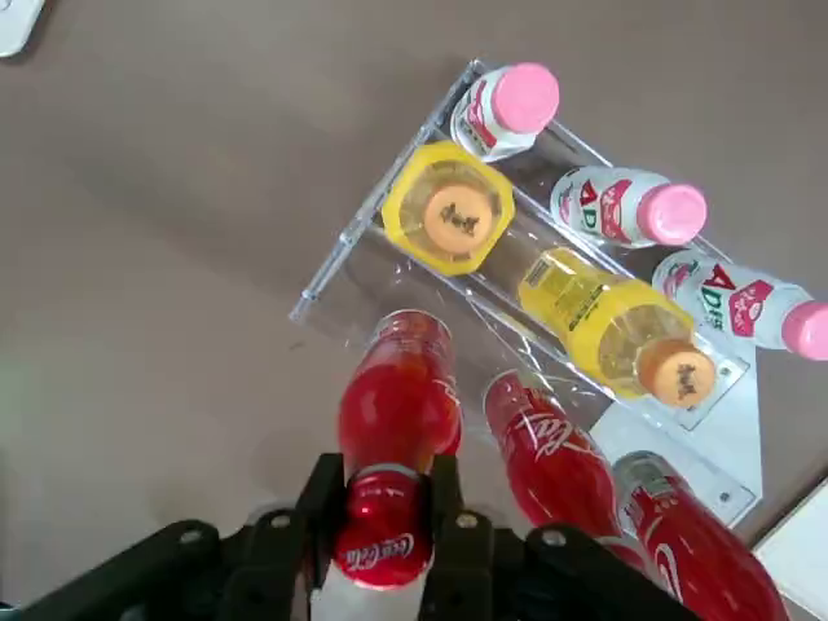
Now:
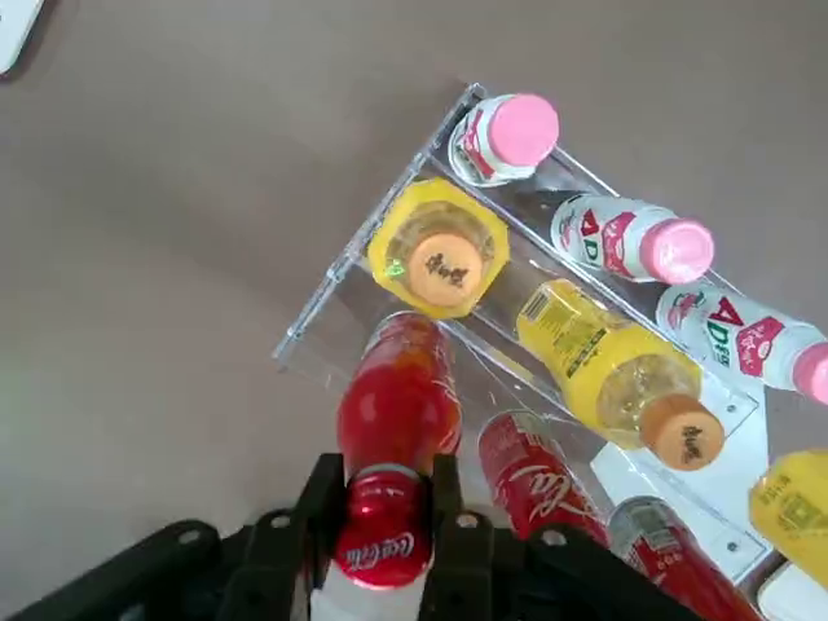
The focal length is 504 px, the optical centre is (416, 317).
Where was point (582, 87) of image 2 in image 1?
[580, 63]
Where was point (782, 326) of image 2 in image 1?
[771, 288]
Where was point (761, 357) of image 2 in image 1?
[752, 318]
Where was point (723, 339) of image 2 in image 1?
[717, 304]
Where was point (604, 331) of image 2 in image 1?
[603, 287]
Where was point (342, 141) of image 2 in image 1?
[346, 119]
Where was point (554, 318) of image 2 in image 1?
[555, 282]
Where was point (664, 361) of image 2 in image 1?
[659, 312]
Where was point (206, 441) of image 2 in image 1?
[217, 415]
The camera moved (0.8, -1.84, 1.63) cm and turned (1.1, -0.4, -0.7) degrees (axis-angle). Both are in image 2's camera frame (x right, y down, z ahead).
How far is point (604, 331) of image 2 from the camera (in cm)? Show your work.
In image 1: (603, 287)
Lens distortion: small
Without the rotation = (603, 287) rotated by (-1.1, 0.4, 0.7) degrees = (607, 299)
Disparity in y = 299 − 331 = -32 px
Pixels from centre = 299 − 317 = -18 px
Depth = (focal length × move down − pixels from centre × move ahead) / disparity = (504 × (-1.84) − (-18) × 1.63) / (-32) = (-927.36 − (-29.34)) / (-32) = -898.02 / (-32) = 28.1 cm
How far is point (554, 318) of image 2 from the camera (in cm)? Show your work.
In image 1: (555, 282)
Lens distortion: small
Without the rotation = (555, 282) rotated by (-1.1, 0.4, 0.7) degrees = (559, 293)
Disparity in y = 293 − 318 = -25 px
Pixels from centre = 293 − 317 = -24 px
Depth = (focal length × move down − pixels from centre × move ahead) / disparity = (504 × (-1.84) − (-24) × 1.63) / (-25) = (-927.36 − (-39.12)) / (-25) = -888.24 / (-25) = 35.5 cm
